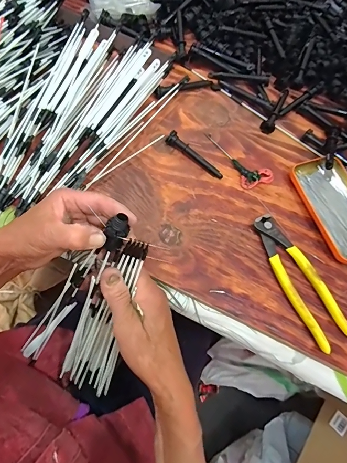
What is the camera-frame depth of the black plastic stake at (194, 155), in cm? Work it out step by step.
Edges: (169, 133), (219, 179)
Actual size across the view ≈ 9.4 cm
Size in the image = √((219 − 169)² + (179 − 133)²) = 68 px
Focal length ≈ 320 px
Depth = focal length × actual size / size in the image = 320 × 9.4 / 68 = 44.2 cm
